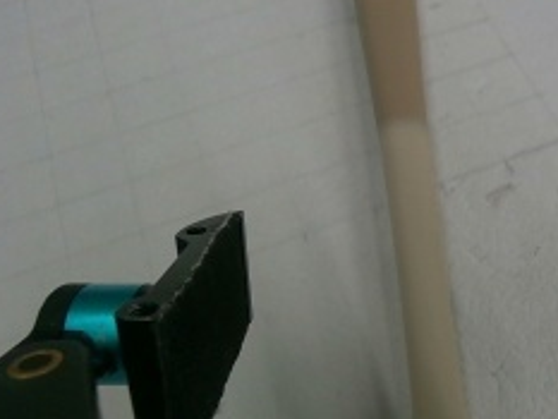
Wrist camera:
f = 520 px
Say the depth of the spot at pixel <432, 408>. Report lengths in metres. 0.14 meters
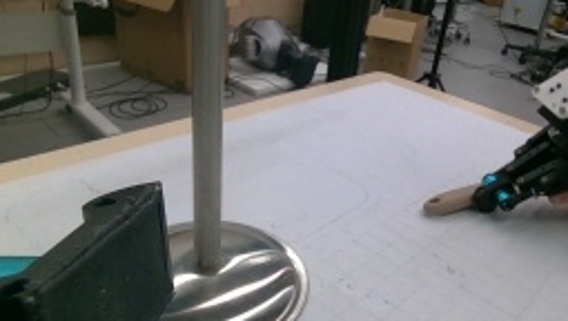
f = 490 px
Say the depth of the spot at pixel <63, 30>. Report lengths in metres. 1.97 meters
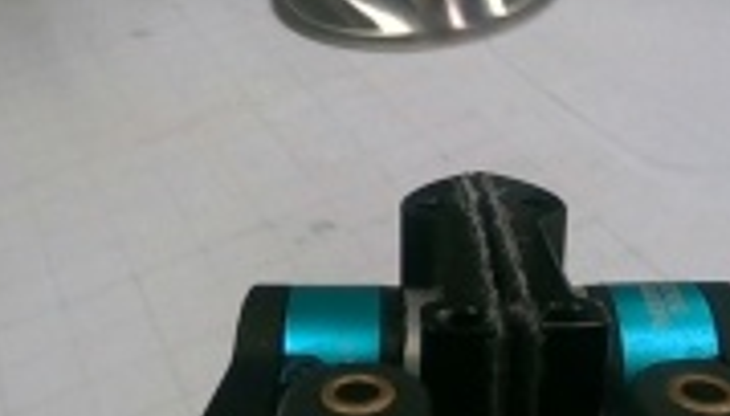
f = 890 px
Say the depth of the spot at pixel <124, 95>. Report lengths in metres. 0.39 meters
